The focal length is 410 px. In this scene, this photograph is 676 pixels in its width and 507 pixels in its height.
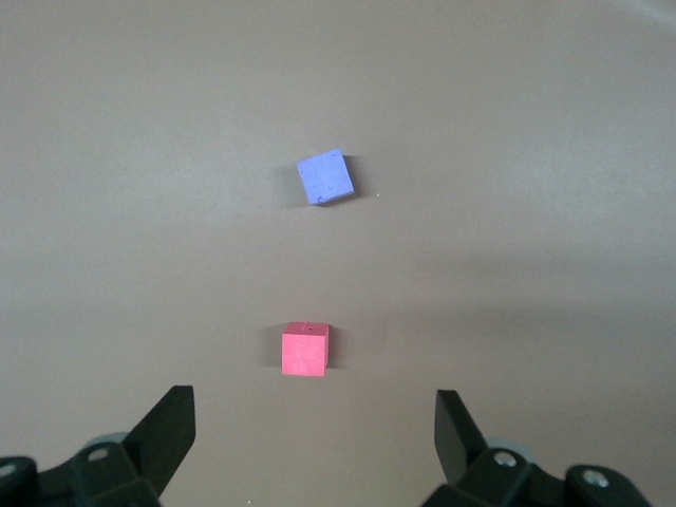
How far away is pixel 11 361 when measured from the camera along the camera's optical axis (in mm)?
646

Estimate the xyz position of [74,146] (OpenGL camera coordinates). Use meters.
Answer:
(-0.398, 0.167, -0.605)

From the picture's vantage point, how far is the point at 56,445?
65.9cm

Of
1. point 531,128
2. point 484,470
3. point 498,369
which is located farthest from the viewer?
point 498,369

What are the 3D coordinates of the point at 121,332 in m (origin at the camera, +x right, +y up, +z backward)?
(-0.341, -0.115, -0.633)

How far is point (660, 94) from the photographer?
22.15 inches

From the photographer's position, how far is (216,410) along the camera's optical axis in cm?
64.1

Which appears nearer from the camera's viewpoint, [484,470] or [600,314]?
[484,470]

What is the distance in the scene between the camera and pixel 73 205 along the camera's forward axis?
0.615 m

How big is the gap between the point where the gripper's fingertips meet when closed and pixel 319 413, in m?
0.502

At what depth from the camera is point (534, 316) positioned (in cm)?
60.3

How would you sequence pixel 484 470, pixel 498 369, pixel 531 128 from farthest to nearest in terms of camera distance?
1. pixel 498 369
2. pixel 531 128
3. pixel 484 470

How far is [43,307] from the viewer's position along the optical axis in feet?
2.079

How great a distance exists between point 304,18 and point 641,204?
0.547m

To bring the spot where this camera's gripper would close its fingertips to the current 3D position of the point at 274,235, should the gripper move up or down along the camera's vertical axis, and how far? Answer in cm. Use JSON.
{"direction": "up", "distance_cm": 9.6}

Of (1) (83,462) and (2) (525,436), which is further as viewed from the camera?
(2) (525,436)

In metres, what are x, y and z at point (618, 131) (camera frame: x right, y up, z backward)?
(0.390, 0.178, -0.570)

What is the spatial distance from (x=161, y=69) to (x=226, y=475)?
631 millimetres

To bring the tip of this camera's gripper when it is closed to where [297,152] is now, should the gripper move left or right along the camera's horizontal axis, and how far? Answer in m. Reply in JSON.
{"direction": "left", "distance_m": 0.053}

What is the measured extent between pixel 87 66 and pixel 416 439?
2.445 feet

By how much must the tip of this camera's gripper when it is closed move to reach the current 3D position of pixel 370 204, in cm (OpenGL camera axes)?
(5.2, 14.0, -43.2)

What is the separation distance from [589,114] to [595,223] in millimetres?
153

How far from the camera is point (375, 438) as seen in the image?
0.634 metres

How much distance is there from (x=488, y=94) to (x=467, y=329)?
13.32 inches

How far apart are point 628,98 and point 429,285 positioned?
379 mm

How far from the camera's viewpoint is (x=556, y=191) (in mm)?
583

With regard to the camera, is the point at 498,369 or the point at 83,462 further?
the point at 498,369
